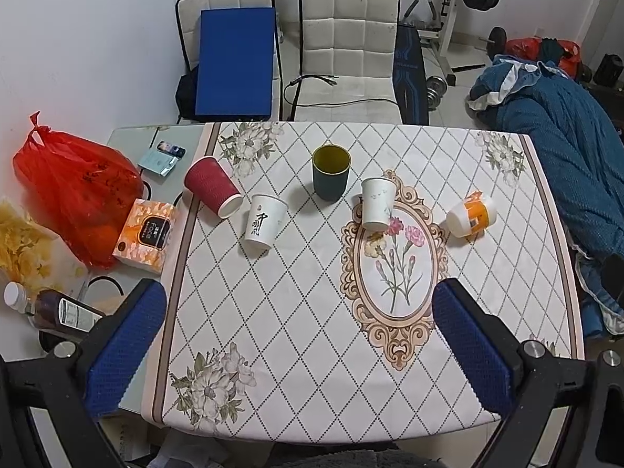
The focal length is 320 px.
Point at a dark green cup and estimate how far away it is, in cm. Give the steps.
Location: (329, 162)
Edges: (331, 144), (331, 201)
Apparent span = 201 − 144 = 57 px
Real span ≈ 11.3 cm
Distance = focal length × real span ÷ apparent span = 320 × 11.3 ÷ 57 = 63.4 cm
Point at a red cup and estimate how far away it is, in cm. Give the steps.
Location: (207, 180)
Edges: (194, 163), (230, 215)
Apparent span = √((230 − 194)² + (215 − 163)²) = 63 px
Real span ≈ 12.7 cm
Distance = focal length × real span ÷ apparent span = 320 × 12.7 ÷ 63 = 64.5 cm
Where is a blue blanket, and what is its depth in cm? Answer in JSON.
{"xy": [539, 88], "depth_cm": 135.5}
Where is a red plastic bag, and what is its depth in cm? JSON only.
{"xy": [87, 187], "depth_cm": 53.2}
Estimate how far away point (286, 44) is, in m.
2.212
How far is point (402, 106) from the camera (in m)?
1.637
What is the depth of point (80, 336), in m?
0.426
